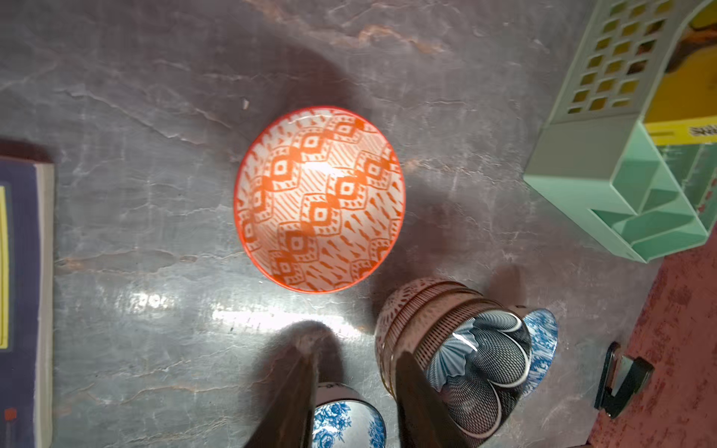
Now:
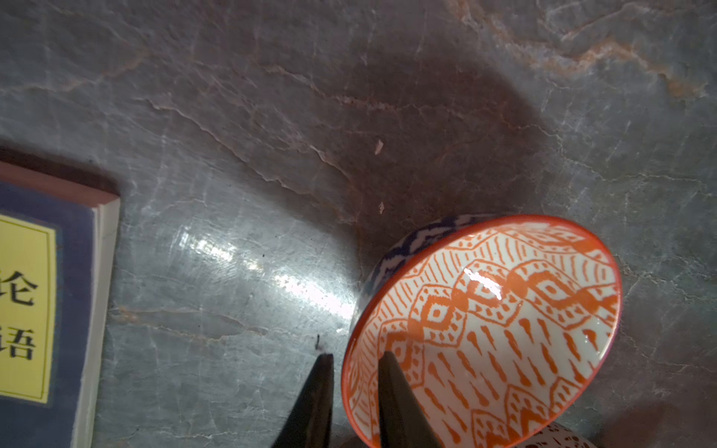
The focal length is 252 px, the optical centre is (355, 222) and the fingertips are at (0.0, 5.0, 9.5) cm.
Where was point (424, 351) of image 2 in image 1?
[317, 241]
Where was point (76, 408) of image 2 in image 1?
[36, 346]
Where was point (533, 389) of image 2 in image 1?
[381, 234]
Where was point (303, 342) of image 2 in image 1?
[229, 262]
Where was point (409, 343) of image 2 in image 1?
[305, 238]
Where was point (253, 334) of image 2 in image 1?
[185, 262]
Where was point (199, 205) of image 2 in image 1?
[120, 162]
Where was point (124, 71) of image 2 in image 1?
[45, 72]
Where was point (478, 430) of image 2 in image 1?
[353, 270]
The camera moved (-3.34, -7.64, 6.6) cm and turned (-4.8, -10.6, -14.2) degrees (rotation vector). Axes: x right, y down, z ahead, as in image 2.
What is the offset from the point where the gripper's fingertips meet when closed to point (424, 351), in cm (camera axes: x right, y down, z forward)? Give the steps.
Match in image 1: (317, 241)
Lens distortion: small
With the camera's turn undone = (317, 241) rotated by (4.8, 10.6, 14.2) degrees = (363, 216)
Disparity in y = 216 − 351 = -135 px
Pixels from centre = 216 − 222 = -6 px
Depth = (focal length × move down − pixels from centre × move ahead) ÷ disparity = (252 × (-7.64) − (-6) × 6.6) ÷ (-135) = (-1925.28 − (-39.6)) ÷ (-135) = -1885.68 ÷ (-135) = 14.0 cm
Right of the camera ≈ 3.8 cm
Down from the camera ≈ 6.7 cm
From the fingertips = (right, down, depth) − fingertips = (3.8, 6.7, 14.0) − (0.0, 5.0, 9.5) = (3.8, 1.7, 4.5) cm
Between the fingers? no
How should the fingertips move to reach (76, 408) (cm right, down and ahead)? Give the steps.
Match in image 1: (36, 346)
Lens distortion: small
With the camera's turn undone = (36, 346) rotated by (4.8, 10.6, 14.2) degrees = (127, 242)
Disparity in y = 242 − 408 = -166 px
Pixels from centre = 242 − 222 = 20 px
Depth = (focal length × move down − pixels from centre × move ahead) ÷ disparity = (252 × (-7.64) − 20 × 6.6) ÷ (-166) = (-1925.28 − 132) ÷ (-166) = -2057.28 ÷ (-166) = 12.4 cm
Right of the camera ≈ -13.8 cm
Down from the camera ≈ 8.6 cm
From the fingertips = (right, down, depth) − fingertips = (-13.8, 8.6, 12.4) − (0.0, 5.0, 9.5) = (-13.8, 3.6, 2.9) cm
Between the fingers? no
